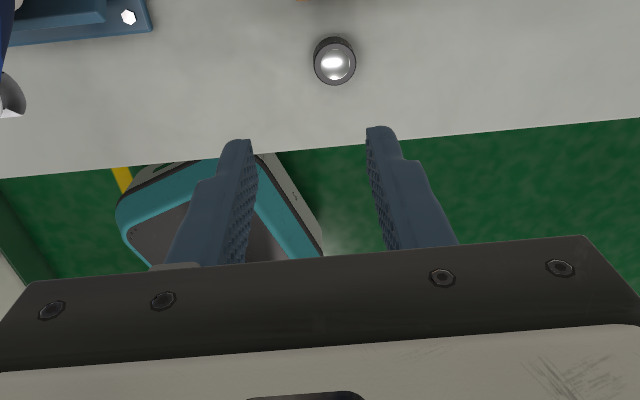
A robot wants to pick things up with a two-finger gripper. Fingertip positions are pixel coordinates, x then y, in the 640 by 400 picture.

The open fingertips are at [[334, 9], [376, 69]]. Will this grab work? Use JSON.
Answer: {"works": false, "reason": "slips"}

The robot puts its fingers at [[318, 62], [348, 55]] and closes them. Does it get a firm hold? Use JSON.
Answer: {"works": false, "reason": "too_narrow"}

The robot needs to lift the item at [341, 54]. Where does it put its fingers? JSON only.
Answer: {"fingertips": [[299, 67], [368, 50]]}

